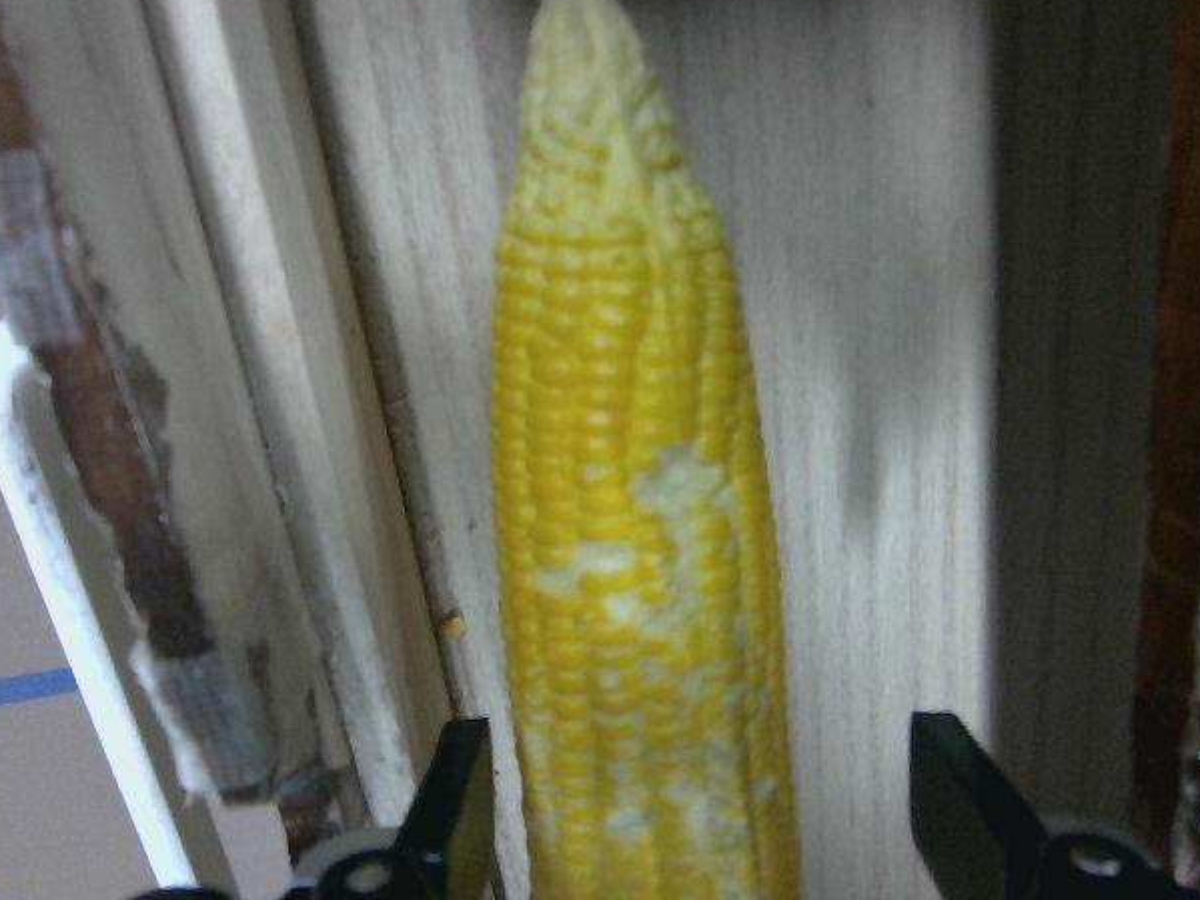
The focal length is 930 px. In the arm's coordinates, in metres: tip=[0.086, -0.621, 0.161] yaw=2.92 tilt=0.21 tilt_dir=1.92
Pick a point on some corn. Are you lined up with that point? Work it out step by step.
Corn: pixel (640, 564)
Going straight down, the gripper lands at: (696, 755)
Error right in the picture ≈ -0.013 m
Error up in the picture ≈ 0.052 m
Picture right, in the arm's axes = (cos(yaw), sin(yaw)) = (cos(2.92), sin(2.92)) = (-0.976, 0.220)
Picture up, in the arm's axes = (-sin(yaw), cos(yaw)) = (-0.220, -0.976)
Move = error right × picture right + error up × picture up = -0.013 × (-0.976, 0.220) + 0.052 × (-0.220, -0.976) = (0.001, -0.054) m
New position = tip + move = (0.086, -0.621) + (0.001, -0.054) = (0.087, -0.675) m
Length of the move = √(0.001² + (-0.054)²) = 0.054 m
Lined up (within 0.02 m)? 0.054 ≥ 0.02, so no
